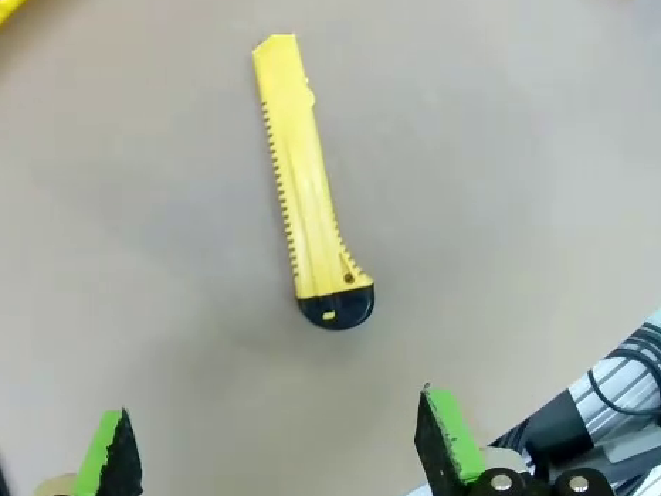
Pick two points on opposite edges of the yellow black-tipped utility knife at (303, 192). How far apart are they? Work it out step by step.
True span ≈ 14.3 cm
Endpoints: (257, 47), (346, 328)
Span in pixels = √((346 - 257)² + (328 - 47)²) = 295 px
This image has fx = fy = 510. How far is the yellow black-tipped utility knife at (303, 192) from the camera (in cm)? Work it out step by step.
Distance = focal length · true span / span in pixels = 510 · 14.3 / 295 = 24.7 cm
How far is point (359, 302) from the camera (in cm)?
24.2
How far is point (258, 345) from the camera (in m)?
0.26
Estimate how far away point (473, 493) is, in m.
0.10
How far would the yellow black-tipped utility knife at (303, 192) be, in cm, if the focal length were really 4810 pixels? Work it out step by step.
Distance = focal length · true span / span in pixels = 4810 · 14.3 / 295 = 233.2 cm
